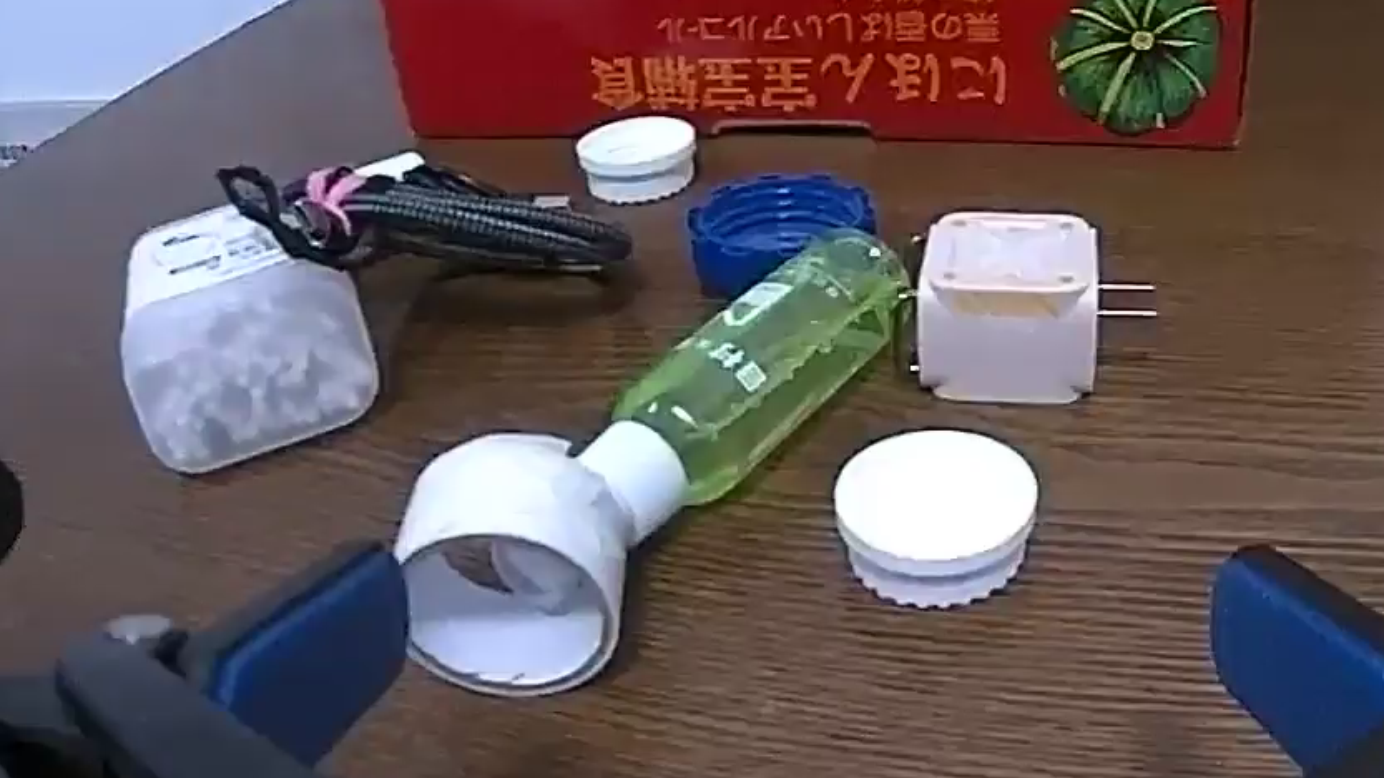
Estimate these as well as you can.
A tray lid slides in from the camera's right side. Which is hidden first: the green bottle at <713, 409> or the white cap at <936, 506>?
[1] the white cap [2] the green bottle
1
If you cut the picture in two and binned the half with the white cap at <936, 506>, which half, left or right, did you bin?
[1] right [2] left
1
